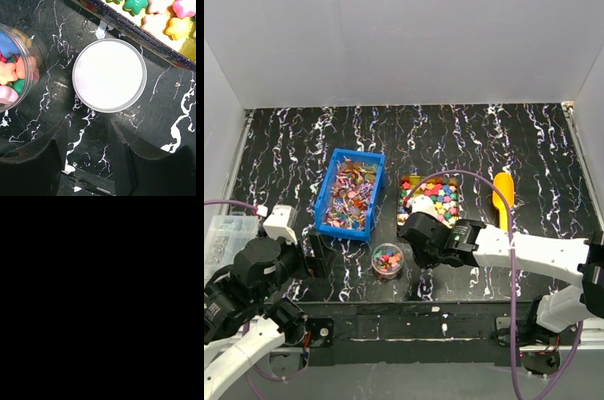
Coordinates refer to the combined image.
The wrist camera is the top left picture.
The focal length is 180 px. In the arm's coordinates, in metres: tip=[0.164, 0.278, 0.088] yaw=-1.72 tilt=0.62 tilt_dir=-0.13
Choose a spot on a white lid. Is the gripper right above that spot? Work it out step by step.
White lid: at (109, 74)
Spot straight below the gripper: (89, 101)
Error right in the image ~ 0.024 m
Error up in the image ~ 0.032 m
Image right, in the arm's axes = (cos(yaw), sin(yaw)) = (cos(-1.72), sin(-1.72)) = (-0.149, -0.989)
Image up, in the arm's axes = (-sin(yaw), cos(yaw)) = (0.989, -0.149)
Move = error right * image right + error up * image up = 0.024 * (-0.149, -0.989) + 0.032 * (0.989, -0.149) = (0.028, -0.029) m
Target = tip + move = (0.164, 0.278) + (0.028, -0.029) = (0.192, 0.249) m
Length of the move = sqrt(0.028**2 + (-0.029)**2) = 0.040 m
Lined up (within 0.02 m)? 0.040 >= 0.02, so no
